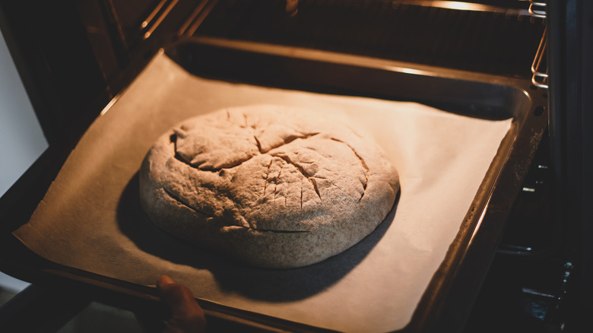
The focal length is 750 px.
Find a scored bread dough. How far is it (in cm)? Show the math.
Pixel: (267, 185)
Edge pixels: (141, 178), (397, 191)
Span in the image = √((397 − 141)² + (191 − 178)²) = 256 px
Actual span ≈ 22.0 cm
Depth = focal length × actual span / span in the image = 750 × 22.0 / 256 = 64.5 cm
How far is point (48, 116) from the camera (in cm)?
80.3
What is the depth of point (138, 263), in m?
0.621
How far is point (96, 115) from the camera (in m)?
0.719
